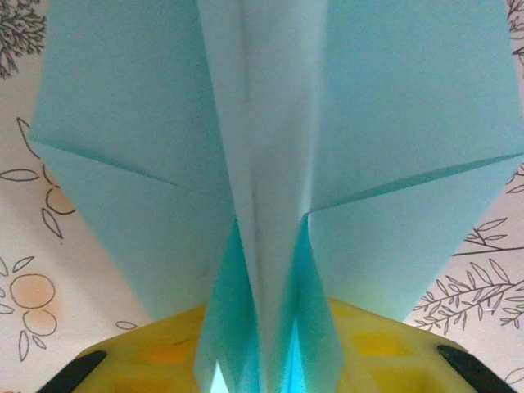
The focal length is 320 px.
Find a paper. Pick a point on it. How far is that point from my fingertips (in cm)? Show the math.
Where the fingertips would meet: pixel (270, 313), depth ≈ 9.4 cm
Paper: pixel (132, 137), depth ≈ 8.3 cm
Ahead = object depth - fingertip depth = 8.3 - 9.4 = -1.1 cm
Right of the fingertips ≈ -3.7 cm
Down from the fingertips ≈ -5.0 cm
Straight-line distance = √(ahead² + right² + down²) = √((-1.1)² + (-3.7)² + (-5.0)²) = 6.3 cm
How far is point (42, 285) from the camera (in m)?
0.092
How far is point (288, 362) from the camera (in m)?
0.089
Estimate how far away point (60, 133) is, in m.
0.083
